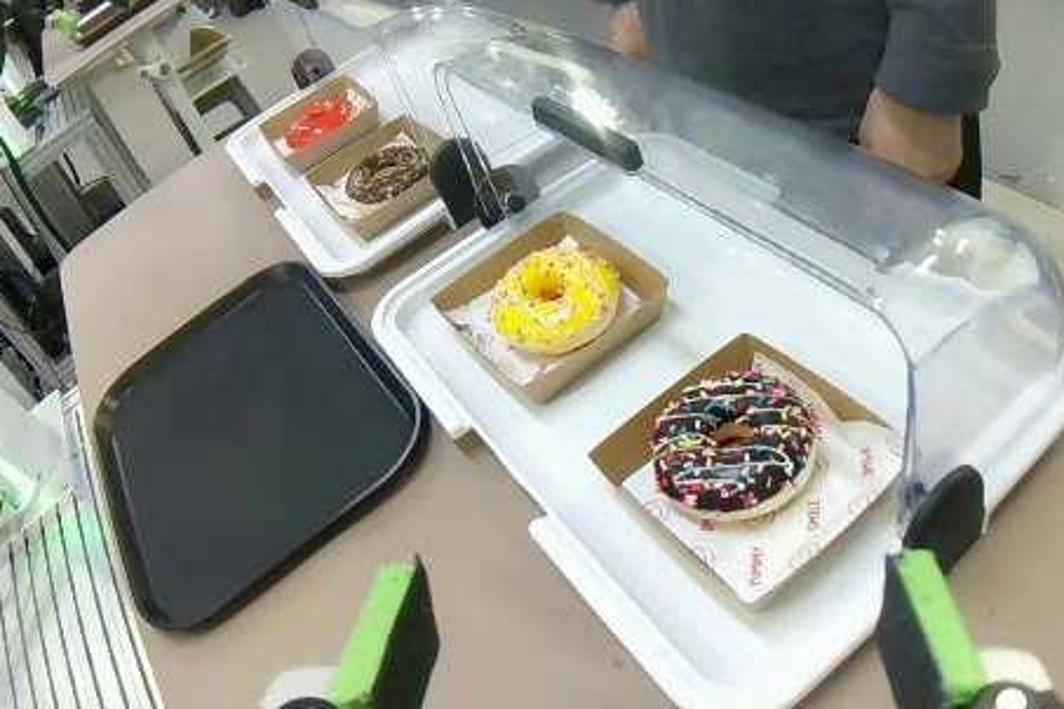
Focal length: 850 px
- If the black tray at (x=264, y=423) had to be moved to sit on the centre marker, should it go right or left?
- right
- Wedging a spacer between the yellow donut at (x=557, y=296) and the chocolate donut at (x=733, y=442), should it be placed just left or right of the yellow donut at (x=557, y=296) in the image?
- right
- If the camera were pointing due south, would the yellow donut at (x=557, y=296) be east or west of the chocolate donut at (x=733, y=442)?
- east
